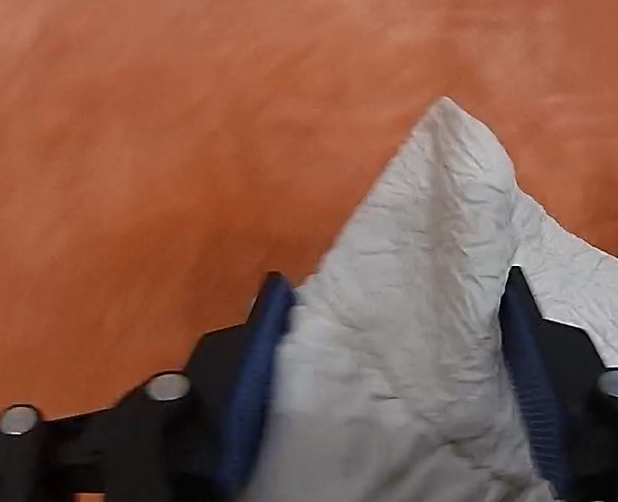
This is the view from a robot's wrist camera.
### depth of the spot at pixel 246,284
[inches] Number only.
7.8

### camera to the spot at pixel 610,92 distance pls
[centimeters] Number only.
31.4

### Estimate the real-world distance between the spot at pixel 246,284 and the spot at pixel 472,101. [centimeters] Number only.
16.0

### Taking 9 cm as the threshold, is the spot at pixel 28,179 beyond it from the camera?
Yes.

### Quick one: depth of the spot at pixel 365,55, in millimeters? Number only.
257

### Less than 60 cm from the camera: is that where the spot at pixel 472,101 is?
Yes.

